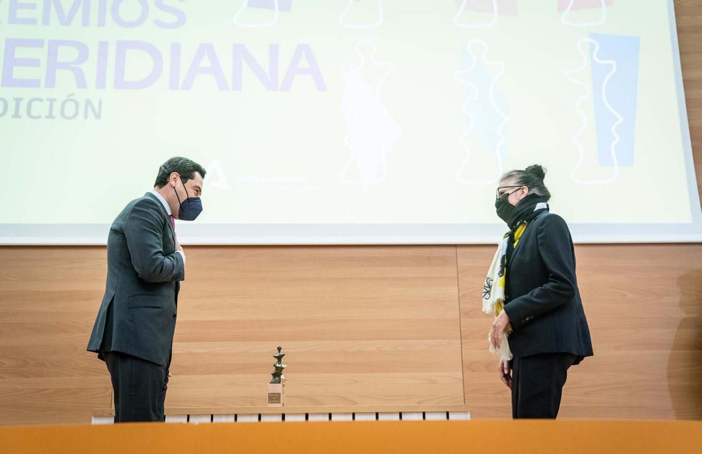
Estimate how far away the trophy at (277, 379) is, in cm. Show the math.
Edge pixels: (278, 346), (275, 406)
True span ≈ 24.1 cm
Span in pixels = √((278 - 275)² + (406 - 346)²) = 60 px
Focal length ≈ 630 px
Depth = focal length × true span / span in pixels = 630 × 24.1 / 60 = 253.1 cm
